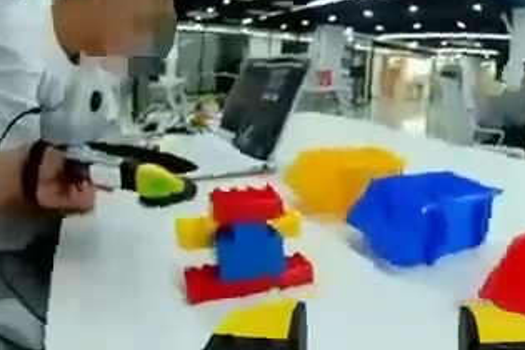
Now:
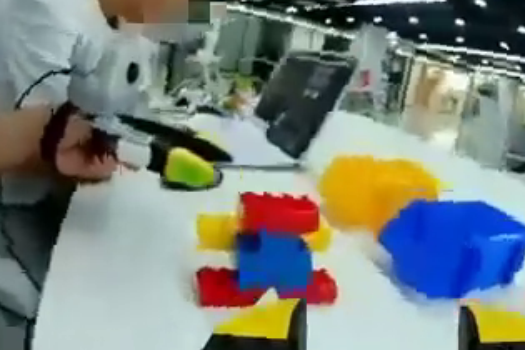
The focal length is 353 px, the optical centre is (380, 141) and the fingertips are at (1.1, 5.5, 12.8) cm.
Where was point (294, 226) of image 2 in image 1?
[260, 214]
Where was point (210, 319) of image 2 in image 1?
[203, 317]
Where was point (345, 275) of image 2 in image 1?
[320, 257]
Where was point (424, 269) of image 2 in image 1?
[395, 241]
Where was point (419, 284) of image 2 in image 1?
[392, 256]
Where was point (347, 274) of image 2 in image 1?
[321, 256]
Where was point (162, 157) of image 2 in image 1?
[131, 173]
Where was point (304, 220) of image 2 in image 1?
[269, 208]
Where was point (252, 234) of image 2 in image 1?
[224, 227]
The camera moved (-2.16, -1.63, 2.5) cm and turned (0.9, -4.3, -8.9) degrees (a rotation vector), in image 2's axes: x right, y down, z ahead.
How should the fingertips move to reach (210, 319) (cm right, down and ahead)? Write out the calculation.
In image 1: (203, 317)
Lens distortion: too large to triangulate
Depth ≈ 23.6 cm
Right of the camera ≈ -13.8 cm
Down from the camera ≈ 14.4 cm
Offset = (right, down, depth) − fingertips = (-13.8, 14.4, 23.6) − (1.1, 5.5, 12.8) = (-14.9, 8.9, 10.8) cm
Between the fingers? no
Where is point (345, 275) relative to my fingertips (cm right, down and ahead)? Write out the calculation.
In image 1: (320, 257)
Lens distortion: too large to triangulate
Depth ≈ 36.4 cm
Right of the camera ≈ -3.8 cm
Down from the camera ≈ 14.6 cm
Offset = (right, down, depth) − fingertips = (-3.8, 14.6, 36.4) − (1.1, 5.5, 12.8) = (-4.9, 9.1, 23.6) cm
Between the fingers? no
